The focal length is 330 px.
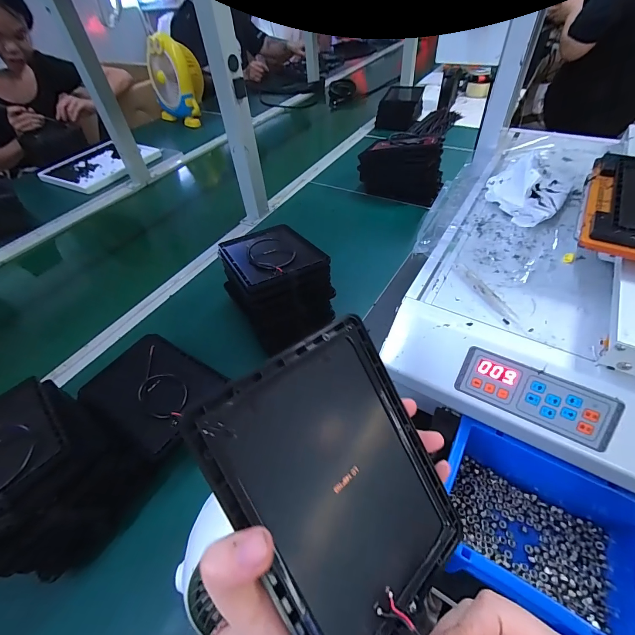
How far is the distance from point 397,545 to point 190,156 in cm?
135.2

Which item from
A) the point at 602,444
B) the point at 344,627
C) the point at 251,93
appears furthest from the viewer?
the point at 251,93

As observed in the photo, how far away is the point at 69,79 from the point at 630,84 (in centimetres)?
259.6

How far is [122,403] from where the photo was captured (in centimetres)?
37.7

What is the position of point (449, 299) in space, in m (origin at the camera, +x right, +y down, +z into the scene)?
(0.134, -0.018, 0.333)

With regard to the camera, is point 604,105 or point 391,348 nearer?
point 391,348

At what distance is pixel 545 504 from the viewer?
330mm

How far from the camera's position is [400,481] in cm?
20.1

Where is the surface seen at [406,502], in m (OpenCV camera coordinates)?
(0.054, 0.112, 0.199)

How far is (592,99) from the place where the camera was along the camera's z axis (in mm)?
1759

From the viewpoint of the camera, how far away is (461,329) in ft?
1.009

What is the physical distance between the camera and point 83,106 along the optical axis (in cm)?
116.9

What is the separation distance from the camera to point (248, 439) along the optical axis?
0.511 ft

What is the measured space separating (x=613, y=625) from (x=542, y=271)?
12.14 inches

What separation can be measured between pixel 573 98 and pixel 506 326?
2.250 metres

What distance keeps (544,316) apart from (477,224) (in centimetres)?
16.2

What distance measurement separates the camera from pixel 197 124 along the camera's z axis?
1.352 metres

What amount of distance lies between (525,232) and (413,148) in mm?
445

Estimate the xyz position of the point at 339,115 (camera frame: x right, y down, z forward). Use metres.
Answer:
(0.114, -1.066, 1.732)

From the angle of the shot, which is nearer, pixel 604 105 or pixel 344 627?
pixel 344 627

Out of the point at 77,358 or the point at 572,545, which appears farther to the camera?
the point at 77,358

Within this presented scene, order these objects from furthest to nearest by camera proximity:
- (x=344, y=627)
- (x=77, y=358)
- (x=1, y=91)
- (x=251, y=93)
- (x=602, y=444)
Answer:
(x=251, y=93) → (x=1, y=91) → (x=77, y=358) → (x=602, y=444) → (x=344, y=627)

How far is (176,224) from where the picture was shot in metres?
1.273
